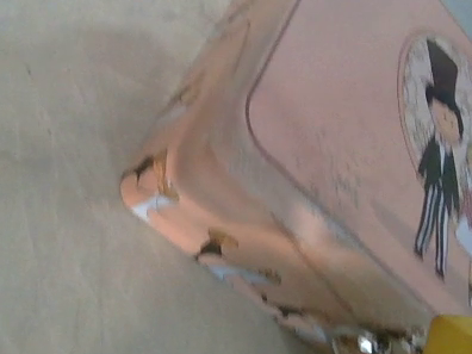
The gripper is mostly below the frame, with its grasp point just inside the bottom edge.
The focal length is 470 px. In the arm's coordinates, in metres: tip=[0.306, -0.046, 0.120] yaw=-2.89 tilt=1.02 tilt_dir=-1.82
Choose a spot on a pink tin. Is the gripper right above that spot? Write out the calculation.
Pink tin: at (341, 159)
Spot straight below the gripper: (31, 350)
Error right in the picture ≈ 0.067 m
Error up in the picture ≈ 0.060 m
Picture right, in the arm's axes = (cos(yaw), sin(yaw)) = (cos(-2.89), sin(-2.89)) = (-0.969, -0.249)
Picture up, in the arm's axes = (-sin(yaw), cos(yaw)) = (0.249, -0.969)
Move = error right × picture right + error up × picture up = 0.067 × (-0.969, -0.249) + 0.060 × (0.249, -0.969) = (-0.050, -0.075) m
Goal = tip + move = (0.306, -0.046) + (-0.050, -0.075) = (0.256, -0.121) m
Distance to move = √((-0.050)² + (-0.075)²) = 0.090 m
Lined up (within 0.02 m)? 0.090 ≥ 0.02, so no
